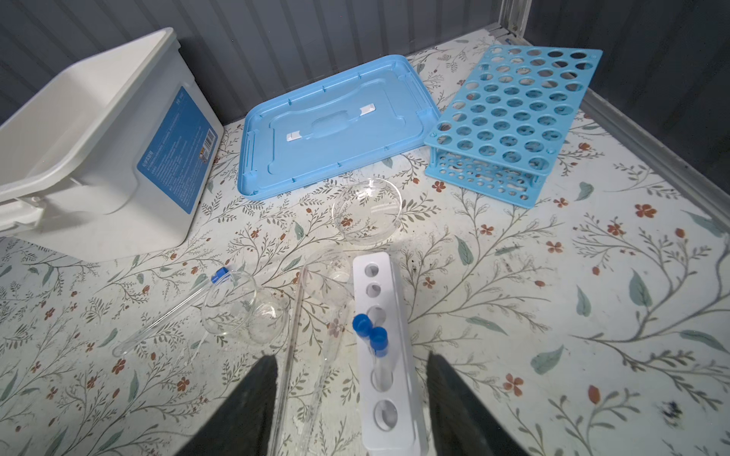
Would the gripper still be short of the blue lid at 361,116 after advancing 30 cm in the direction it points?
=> Yes
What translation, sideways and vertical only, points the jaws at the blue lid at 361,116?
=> 2 cm to the right, then 4 cm up
